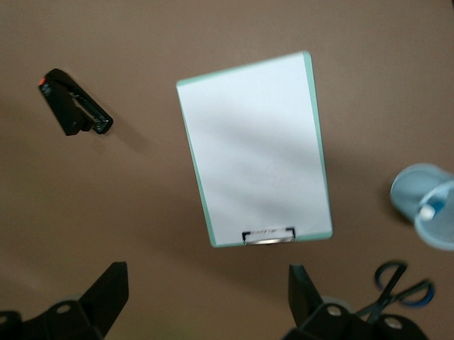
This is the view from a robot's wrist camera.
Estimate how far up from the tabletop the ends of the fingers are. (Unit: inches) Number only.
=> 12.8
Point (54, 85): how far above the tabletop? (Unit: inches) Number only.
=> 2.3
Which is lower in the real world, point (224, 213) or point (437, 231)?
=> point (224, 213)
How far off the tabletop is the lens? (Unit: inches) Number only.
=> 18.3
